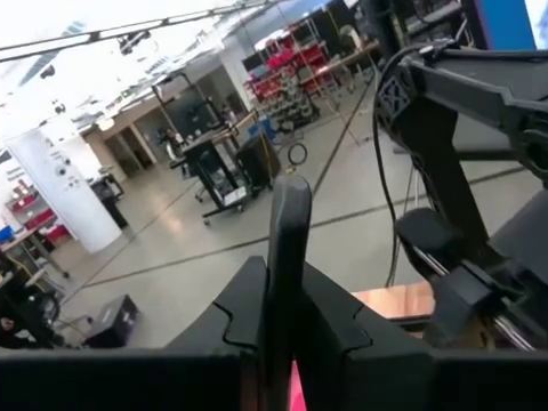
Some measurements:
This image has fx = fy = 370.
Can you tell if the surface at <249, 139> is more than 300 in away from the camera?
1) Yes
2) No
2
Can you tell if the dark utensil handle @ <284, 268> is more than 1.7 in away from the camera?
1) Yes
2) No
1
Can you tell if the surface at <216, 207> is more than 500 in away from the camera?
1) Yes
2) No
2
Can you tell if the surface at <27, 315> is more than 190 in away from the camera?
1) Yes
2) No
2
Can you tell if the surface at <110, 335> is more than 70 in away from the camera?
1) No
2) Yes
2
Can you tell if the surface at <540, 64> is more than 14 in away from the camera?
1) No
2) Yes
1
